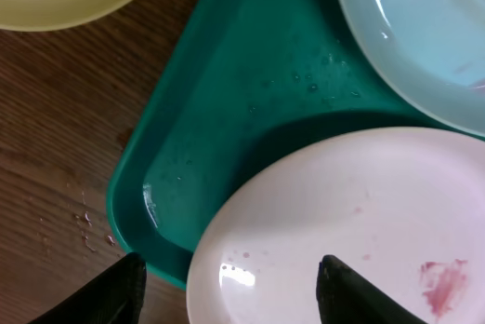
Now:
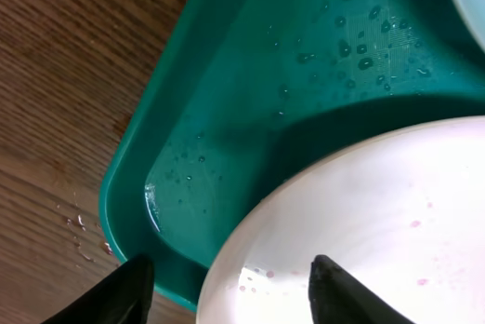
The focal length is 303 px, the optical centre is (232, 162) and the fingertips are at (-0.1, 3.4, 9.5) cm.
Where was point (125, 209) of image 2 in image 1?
[127, 205]
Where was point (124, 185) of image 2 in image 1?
[127, 186]
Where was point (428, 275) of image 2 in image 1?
[370, 251]
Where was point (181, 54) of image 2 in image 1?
[171, 82]
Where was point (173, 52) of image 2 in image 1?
[168, 78]
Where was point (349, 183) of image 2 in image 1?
[304, 178]
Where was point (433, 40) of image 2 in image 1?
[360, 71]
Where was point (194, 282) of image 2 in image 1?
[183, 264]
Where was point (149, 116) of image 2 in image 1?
[147, 129]
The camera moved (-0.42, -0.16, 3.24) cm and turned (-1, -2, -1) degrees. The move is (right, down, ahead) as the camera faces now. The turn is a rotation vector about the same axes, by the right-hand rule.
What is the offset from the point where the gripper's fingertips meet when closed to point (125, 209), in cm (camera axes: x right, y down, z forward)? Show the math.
In image 1: (127, 205)
Lens distortion: small
With the camera's turn undone = (127, 205) rotated by (1, 2, 1) degrees = (138, 197)
Parallax in x = 138 - 125 = 13 px
Pixels from centre = 138 - 232 = -94 px
Depth = (focal length × move right - pixels from centre × move ahead) / parallax = (303 × (-0.42) - (-94) × 3.24) / 13 = (-127.26 - (-304.56)) / 13 = 177.3 / 13 = 13.6 cm
Right of the camera = (x - centre x) × depth / focal length = (125 - 232) × 13.6 / 303 = -4.8 cm
Down from the camera = (y - centre y) × depth / focal length = (209 - 162) × 13.6 / 303 = 2.1 cm
From the fingertips = (right, down, depth) - fingertips = (-4.8, 2.1, 13.6) - (-0.1, 3.4, 9.5) = (-4.7, -1.3, 4.1) cm
Would the fingertips close on that exact spot? no
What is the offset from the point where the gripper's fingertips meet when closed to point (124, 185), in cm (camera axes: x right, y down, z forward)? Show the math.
In image 1: (127, 186)
Lens distortion: small
With the camera's turn undone = (127, 186) rotated by (1, 2, 1) degrees = (138, 179)
Parallax in x = 138 - 124 = 14 px
Pixels from centre = 138 - 232 = -94 px
Depth = (focal length × move right - pixels from centre × move ahead) / parallax = (303 × (-0.42) - (-94) × 3.24) / 14 = (-127.26 - (-304.56)) / 14 = 177.3 / 14 = 12.7 cm
Right of the camera = (x - centre x) × depth / focal length = (124 - 232) × 12.7 / 303 = -4.5 cm
Down from the camera = (y - centre y) × depth / focal length = (185 - 162) × 12.7 / 303 = 1.0 cm
From the fingertips = (right, down, depth) - fingertips = (-4.5, 1.0, 12.7) - (-0.1, 3.4, 9.5) = (-4.4, -2.4, 3.2) cm
Would the fingertips close on that exact spot? no
